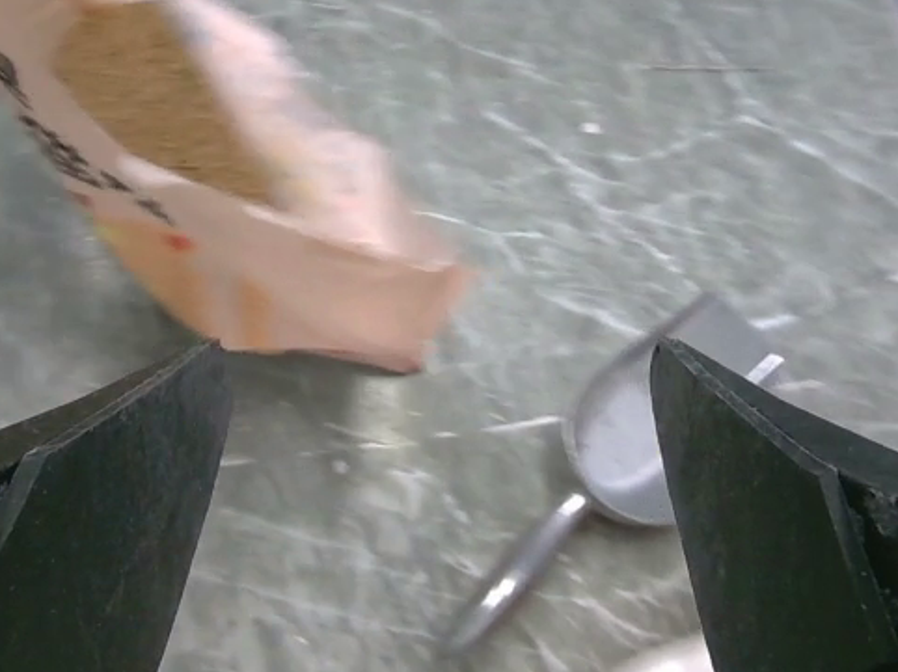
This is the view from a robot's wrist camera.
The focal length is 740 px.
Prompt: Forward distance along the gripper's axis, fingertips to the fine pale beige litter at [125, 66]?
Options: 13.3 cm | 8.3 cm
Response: 8.3 cm

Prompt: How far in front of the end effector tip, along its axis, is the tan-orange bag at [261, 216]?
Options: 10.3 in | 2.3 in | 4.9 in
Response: 2.3 in

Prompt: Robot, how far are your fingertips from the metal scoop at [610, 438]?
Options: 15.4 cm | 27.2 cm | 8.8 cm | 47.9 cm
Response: 27.2 cm

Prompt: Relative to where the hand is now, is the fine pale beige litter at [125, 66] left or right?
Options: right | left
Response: left

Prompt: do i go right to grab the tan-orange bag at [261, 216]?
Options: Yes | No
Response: No

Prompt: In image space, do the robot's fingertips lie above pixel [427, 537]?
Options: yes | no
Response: yes

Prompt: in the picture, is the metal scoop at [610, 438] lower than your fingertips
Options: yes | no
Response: yes

